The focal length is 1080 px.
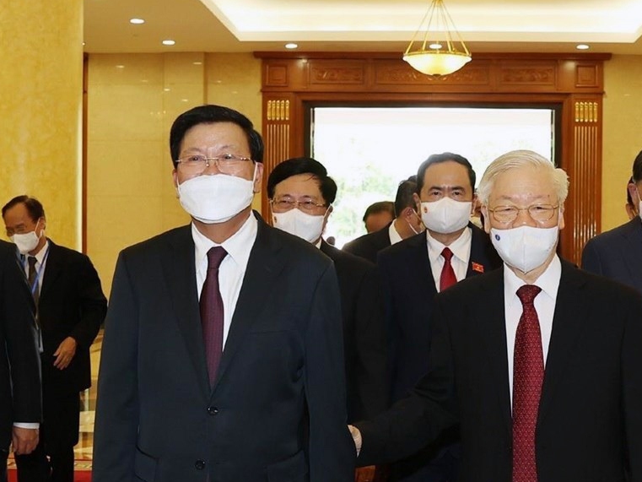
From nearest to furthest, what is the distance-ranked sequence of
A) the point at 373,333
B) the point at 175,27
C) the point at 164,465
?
the point at 164,465 < the point at 373,333 < the point at 175,27

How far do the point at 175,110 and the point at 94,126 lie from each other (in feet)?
4.34

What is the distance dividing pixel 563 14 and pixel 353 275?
12.0 m

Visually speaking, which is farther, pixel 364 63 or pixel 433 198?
pixel 364 63

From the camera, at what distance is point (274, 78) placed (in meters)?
16.5

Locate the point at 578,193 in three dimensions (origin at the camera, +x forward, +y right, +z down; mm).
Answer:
(16314, 3927, -723)

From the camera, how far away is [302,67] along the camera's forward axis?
16538 millimetres

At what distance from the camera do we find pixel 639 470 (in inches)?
108

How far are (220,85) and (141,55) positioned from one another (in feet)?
4.45

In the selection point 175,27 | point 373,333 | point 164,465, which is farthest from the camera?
point 175,27

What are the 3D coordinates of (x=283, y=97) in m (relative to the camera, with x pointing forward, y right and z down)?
(16.55, -0.56, -2.18)

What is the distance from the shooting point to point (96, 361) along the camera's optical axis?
13978 mm

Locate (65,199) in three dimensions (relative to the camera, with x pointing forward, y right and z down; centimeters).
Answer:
(927, -215, -35)

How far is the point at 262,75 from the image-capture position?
16.6 m

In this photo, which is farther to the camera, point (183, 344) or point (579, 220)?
point (579, 220)

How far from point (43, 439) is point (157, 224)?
35.9 feet

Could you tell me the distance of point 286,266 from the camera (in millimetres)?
2908

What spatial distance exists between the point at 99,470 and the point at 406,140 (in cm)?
1459

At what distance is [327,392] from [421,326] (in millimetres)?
1738

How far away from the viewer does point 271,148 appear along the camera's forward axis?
16.6 meters

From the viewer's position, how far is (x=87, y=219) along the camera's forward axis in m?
17.3

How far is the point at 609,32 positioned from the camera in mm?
15314
